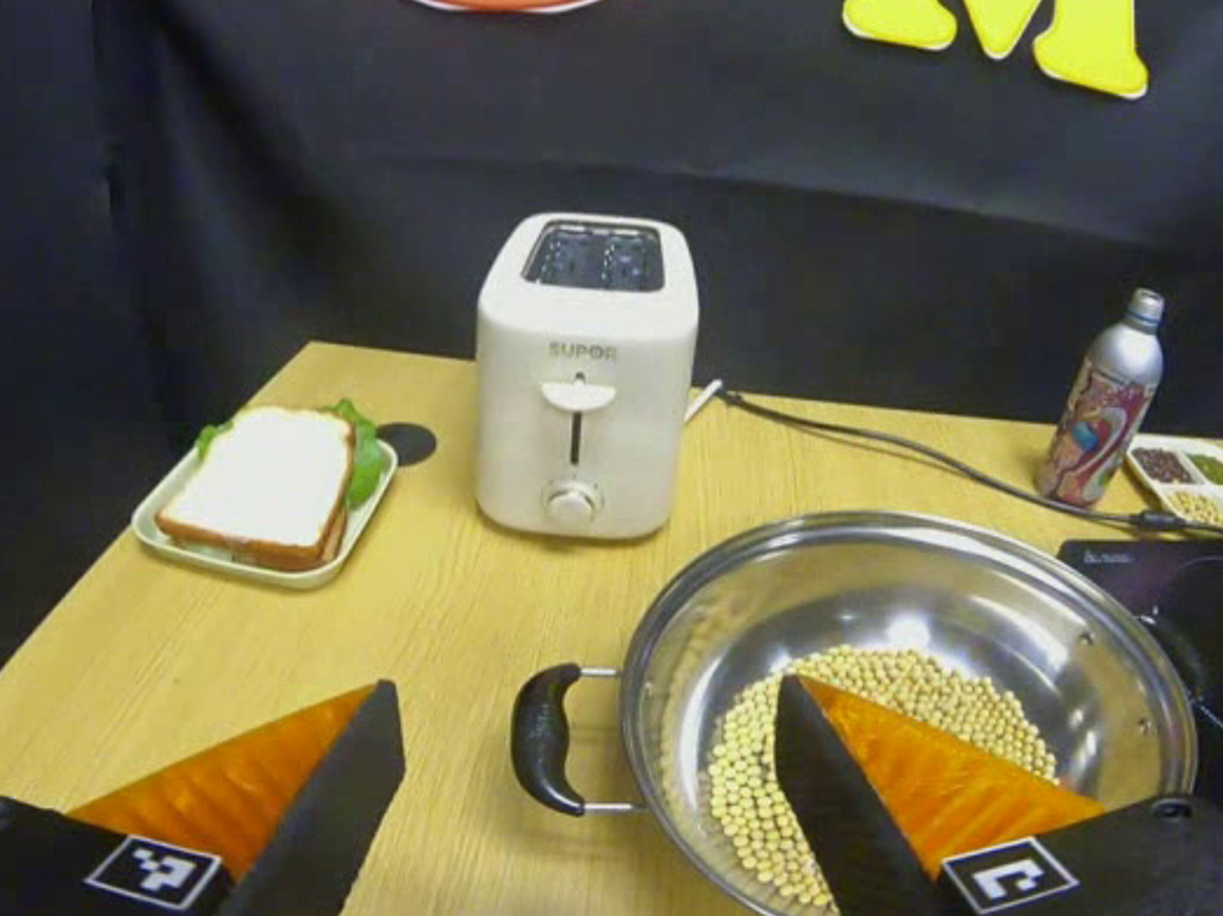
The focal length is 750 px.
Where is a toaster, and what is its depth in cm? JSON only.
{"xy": [584, 373], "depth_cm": 37.7}
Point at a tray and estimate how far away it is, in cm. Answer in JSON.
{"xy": [366, 511], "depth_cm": 41.8}
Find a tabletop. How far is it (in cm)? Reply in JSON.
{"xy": [148, 671], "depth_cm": 29.1}
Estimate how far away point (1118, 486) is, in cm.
51.3
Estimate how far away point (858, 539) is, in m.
0.354
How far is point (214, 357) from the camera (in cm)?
67.6
